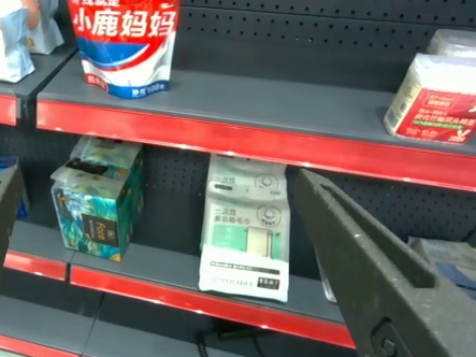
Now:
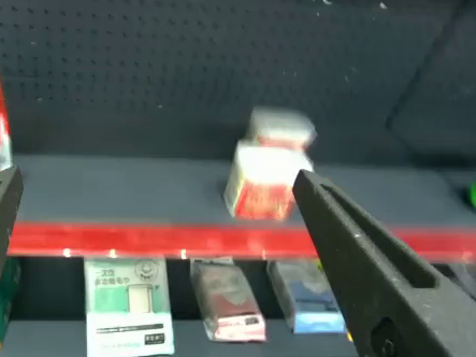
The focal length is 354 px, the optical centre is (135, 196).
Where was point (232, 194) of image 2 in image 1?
[398, 111]
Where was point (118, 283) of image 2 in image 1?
[238, 223]
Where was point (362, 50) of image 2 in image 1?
out of view
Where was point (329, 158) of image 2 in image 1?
out of view
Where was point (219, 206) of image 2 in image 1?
[378, 128]
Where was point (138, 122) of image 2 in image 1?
[287, 55]
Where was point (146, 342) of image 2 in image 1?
[259, 284]
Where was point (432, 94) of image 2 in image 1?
out of view
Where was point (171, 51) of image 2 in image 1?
out of view
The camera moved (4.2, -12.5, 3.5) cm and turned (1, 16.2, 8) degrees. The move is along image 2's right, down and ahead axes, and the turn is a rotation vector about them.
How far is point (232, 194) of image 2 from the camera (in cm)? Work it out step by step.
Match in image 1: (398, 111)
Lens distortion: small
Without the rotation = (398, 111) rotated by (-1, -16.2, -8) degrees = (255, 105)
Shift in y = 105 - 194 = -89 px
Pixels from centre = 105 - 196 = -91 px
Depth = (focal length × move down - pixels from centre × move ahead) / shift = (354 × (-12.5) - (-91) × 3.5) / (-89) = (-4425 - (-318.5)) / (-89) = -4106.5 / (-89) = 46.1 cm
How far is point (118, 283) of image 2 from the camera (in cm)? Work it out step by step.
Match in image 1: (238, 223)
Lens distortion: small
Without the rotation = (238, 223) rotated by (-1, -16.2, -8) degrees = (139, 221)
Shift in y = 221 - 283 = -62 px
Pixels from centre = 221 - 196 = 25 px
Depth = (focal length × move down - pixels from centre × move ahead) / shift = (354 × (-12.5) - 25 × 3.5) / (-62) = (-4425 - 87.5) / (-62) = -4512.5 / (-62) = 72.8 cm
